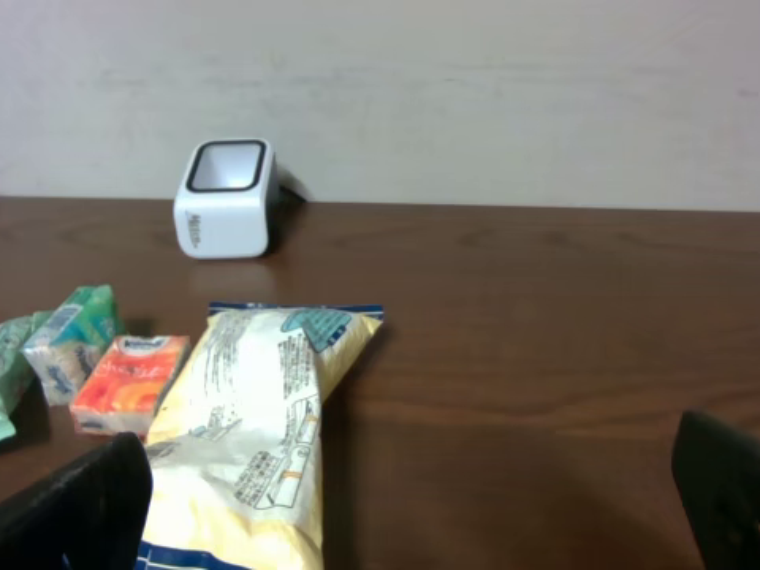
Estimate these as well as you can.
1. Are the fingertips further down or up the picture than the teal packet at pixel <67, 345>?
down
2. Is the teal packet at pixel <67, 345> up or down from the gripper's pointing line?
down
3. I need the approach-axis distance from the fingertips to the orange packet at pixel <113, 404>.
0.172 meters
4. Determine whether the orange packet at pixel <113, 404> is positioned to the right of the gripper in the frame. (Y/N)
N
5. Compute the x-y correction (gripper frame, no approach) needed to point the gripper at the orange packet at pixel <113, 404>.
left: 0.171 meters / down: 0.120 meters
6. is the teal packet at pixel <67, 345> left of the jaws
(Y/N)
Y
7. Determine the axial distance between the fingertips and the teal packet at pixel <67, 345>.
0.204 meters
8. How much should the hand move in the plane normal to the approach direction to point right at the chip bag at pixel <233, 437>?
left: 0.085 meters / down: 0.110 meters
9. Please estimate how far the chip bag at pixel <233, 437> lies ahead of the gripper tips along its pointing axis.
0.133 meters
